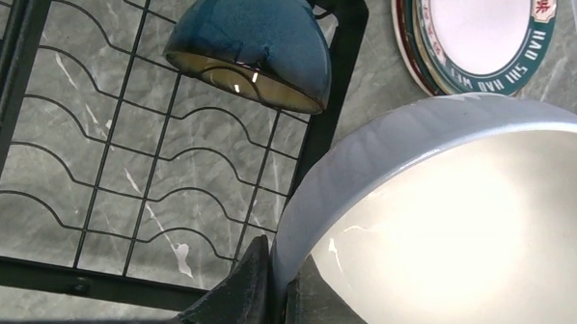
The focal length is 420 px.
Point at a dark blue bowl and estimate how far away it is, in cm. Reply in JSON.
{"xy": [245, 41], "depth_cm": 25.0}
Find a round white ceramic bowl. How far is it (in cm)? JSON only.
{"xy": [455, 242], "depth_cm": 16.8}
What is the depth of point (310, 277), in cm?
10.4
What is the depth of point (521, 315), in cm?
16.1
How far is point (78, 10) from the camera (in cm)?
31.6
